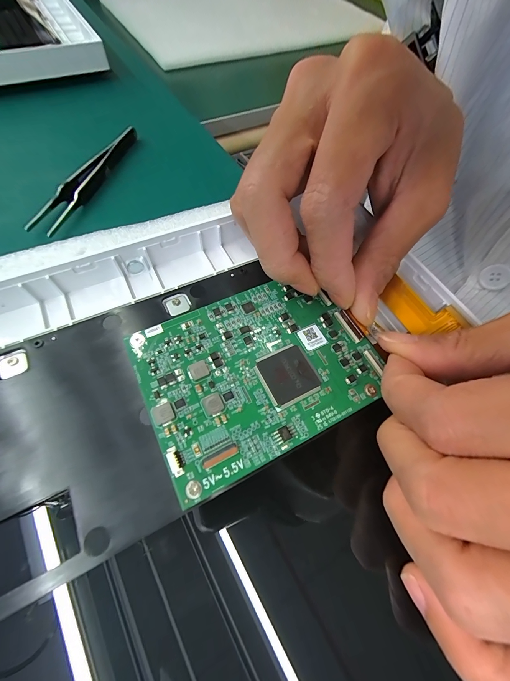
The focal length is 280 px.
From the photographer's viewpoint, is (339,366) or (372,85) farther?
(339,366)

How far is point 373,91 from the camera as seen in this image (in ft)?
0.281

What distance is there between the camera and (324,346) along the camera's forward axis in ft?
0.395

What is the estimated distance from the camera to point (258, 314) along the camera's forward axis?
125mm

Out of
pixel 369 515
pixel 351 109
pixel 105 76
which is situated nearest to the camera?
pixel 351 109

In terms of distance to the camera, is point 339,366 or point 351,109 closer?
point 351,109

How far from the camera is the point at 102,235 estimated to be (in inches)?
6.19

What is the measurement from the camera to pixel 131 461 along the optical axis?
0.099 meters

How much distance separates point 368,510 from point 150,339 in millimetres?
112

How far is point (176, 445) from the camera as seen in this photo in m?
0.098

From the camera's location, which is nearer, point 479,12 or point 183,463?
point 183,463

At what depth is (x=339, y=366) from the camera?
116 mm

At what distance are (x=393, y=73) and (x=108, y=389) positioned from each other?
0.144 m

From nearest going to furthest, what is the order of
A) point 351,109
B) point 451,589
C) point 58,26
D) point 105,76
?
point 451,589 → point 351,109 → point 105,76 → point 58,26

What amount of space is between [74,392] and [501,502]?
0.136 m

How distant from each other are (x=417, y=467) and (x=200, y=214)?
0.543 ft

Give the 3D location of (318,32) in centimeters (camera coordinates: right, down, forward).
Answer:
(10.2, -49.6, 44.7)

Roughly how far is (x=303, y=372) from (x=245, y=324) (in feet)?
0.107

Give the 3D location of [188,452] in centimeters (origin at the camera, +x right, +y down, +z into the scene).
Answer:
(-2.4, 3.9, 9.8)

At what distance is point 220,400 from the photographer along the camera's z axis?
105 mm

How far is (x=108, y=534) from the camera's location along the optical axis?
0.088m

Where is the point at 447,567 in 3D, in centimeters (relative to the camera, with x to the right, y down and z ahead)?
(4.7, 5.6, 6.8)

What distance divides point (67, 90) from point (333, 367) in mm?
345
